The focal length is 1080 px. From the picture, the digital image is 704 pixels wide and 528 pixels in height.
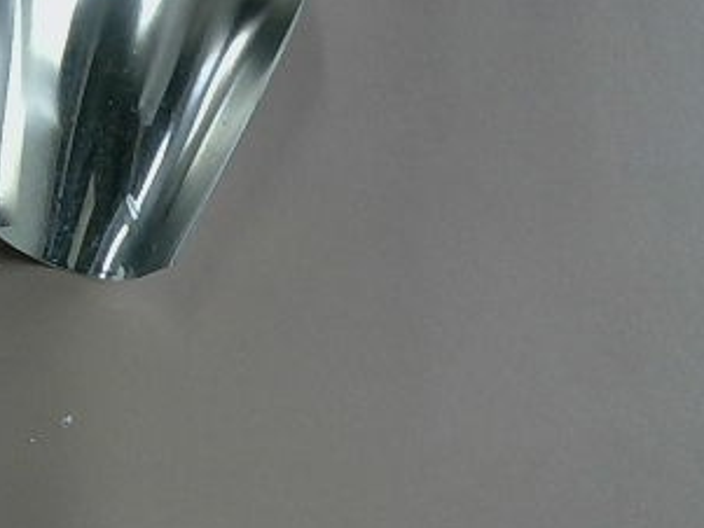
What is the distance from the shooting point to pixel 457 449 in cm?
34.2

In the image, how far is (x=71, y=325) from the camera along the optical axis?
33.3 centimetres

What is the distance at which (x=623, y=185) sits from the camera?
0.349 m

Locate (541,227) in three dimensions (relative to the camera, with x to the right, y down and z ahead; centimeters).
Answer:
(5.8, -1.1, 34.6)

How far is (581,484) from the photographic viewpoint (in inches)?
13.57

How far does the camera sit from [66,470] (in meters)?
0.331

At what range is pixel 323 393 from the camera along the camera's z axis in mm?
339

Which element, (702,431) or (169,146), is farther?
(702,431)

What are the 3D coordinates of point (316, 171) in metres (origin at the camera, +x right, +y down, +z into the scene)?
(-0.011, -0.029, 0.342)

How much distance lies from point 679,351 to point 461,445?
0.073 m

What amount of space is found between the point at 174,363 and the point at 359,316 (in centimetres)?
6.0

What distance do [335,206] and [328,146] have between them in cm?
1.9

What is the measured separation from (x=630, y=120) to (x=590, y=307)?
0.059 metres

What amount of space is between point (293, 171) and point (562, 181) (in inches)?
3.28

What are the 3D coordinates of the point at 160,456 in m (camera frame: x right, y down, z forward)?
(-0.060, 0.061, 0.334)

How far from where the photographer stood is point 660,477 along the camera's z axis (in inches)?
13.65

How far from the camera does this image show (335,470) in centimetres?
33.8

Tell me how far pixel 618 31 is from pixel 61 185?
177mm

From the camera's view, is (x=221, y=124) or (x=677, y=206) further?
(x=677, y=206)

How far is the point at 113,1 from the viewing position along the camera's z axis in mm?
315
